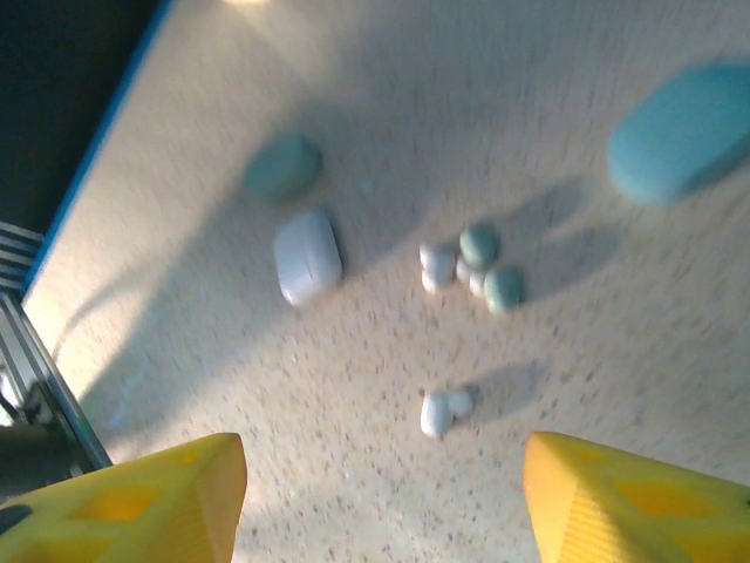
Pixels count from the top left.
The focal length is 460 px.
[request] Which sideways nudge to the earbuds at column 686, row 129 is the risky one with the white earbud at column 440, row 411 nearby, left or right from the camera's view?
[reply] left
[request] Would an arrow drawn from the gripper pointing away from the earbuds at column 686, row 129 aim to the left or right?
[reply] left
